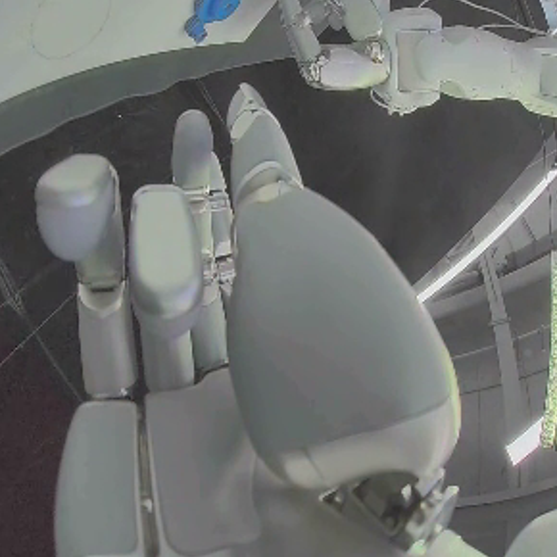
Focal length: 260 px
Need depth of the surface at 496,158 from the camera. In camera coordinates, the surface at 496,158 has a depth of 38.1 inches.
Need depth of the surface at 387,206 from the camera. In camera coordinates, the surface at 387,206 has a depth of 45.4 inches.
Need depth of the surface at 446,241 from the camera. In camera coordinates, the surface at 446,241 has a depth of 46.7 inches.
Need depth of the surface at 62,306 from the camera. In camera coordinates, the surface at 62,306 has a depth of 21.5 inches.
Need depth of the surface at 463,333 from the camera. In camera coordinates, the surface at 463,333 has a depth of 90.9 inches.
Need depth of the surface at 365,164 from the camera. In camera coordinates, the surface at 365,164 has a depth of 42.2 inches.
